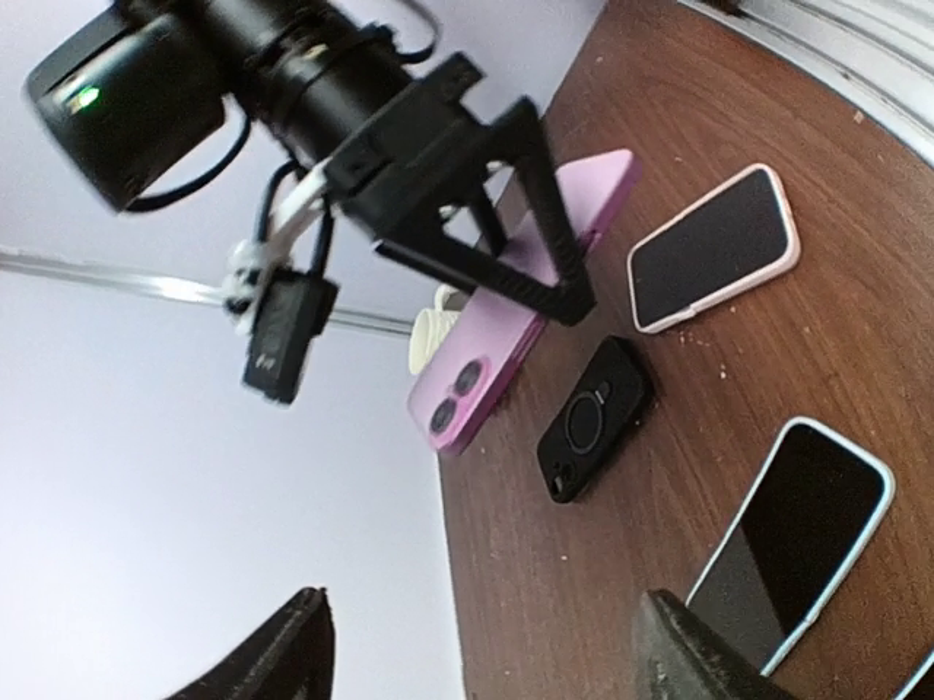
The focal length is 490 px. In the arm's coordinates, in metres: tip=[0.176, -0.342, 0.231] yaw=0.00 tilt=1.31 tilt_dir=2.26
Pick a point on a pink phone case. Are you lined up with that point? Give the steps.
Pink phone case: at (493, 334)
Going straight down, the gripper lands at: (895, 547)
Gap right in the image ~ -0.058 m
Gap up in the image ~ 0.100 m
Image right, in the arm's axes = (cos(yaw), sin(yaw)) = (cos(0.00), sin(0.00)) = (1.000, 0.000)
Image up, in the arm's axes = (-sin(yaw), cos(yaw)) = (0.000, 1.000)
Move = gap right * image right + gap up * image up = -0.058 * (1.000, 0.000) + 0.100 * (0.000, 1.000) = (-0.058, 0.100) m
Goal = tip + move = (0.176, -0.342) + (-0.058, 0.100) = (0.118, -0.242) m
Distance to move = sqrt((-0.058)**2 + 0.100**2) = 0.116 m
Lined up (within 0.02 m)? 0.116 >= 0.02, so no
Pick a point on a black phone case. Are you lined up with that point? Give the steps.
Black phone case: at (615, 390)
Going straight down, the gripper lands at: (895, 547)
Gap right in the image ~ -0.192 m
Gap up in the image ~ 0.150 m
Image right, in the arm's axes = (cos(yaw), sin(yaw)) = (cos(0.00), sin(0.00)) = (1.000, 0.000)
Image up, in the arm's axes = (-sin(yaw), cos(yaw)) = (0.000, 1.000)
Move = gap right * image right + gap up * image up = -0.192 * (1.000, 0.000) + 0.150 * (0.000, 1.000) = (-0.192, 0.150) m
Goal = tip + move = (0.176, -0.342) + (-0.192, 0.150) = (-0.016, -0.192) m
Distance to move = sqrt((-0.192)**2 + 0.150**2) = 0.244 m
Lined up (within 0.02 m)? 0.244 >= 0.02, so no
